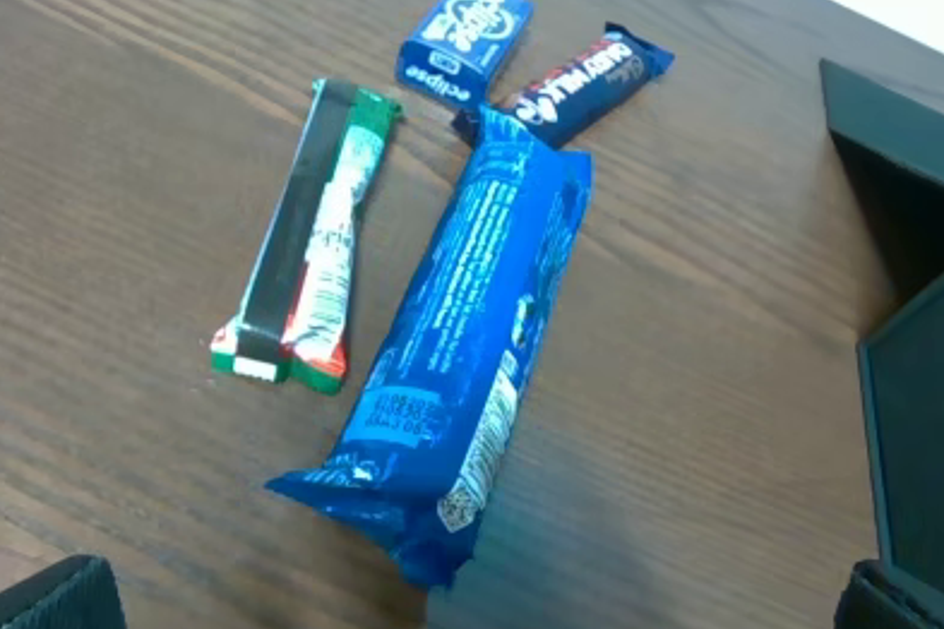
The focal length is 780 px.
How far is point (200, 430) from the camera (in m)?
0.220
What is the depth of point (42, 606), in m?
0.080
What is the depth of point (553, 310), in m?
0.290
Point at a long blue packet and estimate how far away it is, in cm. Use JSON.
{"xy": [399, 483], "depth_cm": 18.7}
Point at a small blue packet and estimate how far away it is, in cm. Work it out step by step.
Location: (452, 56)
Endpoints: (424, 19), (503, 60)
Size in the image = √((503 − 424)² + (60 − 19)²) = 89 px
Real size ≈ 3.8 cm
Distance from the camera = focal length × real size / size in the image = 780 × 3.8 / 89 = 33.3 cm
